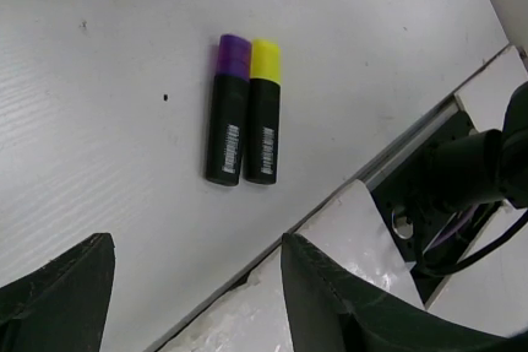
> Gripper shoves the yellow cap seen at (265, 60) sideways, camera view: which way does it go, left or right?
right
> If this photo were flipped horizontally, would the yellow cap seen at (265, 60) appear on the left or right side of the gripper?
left
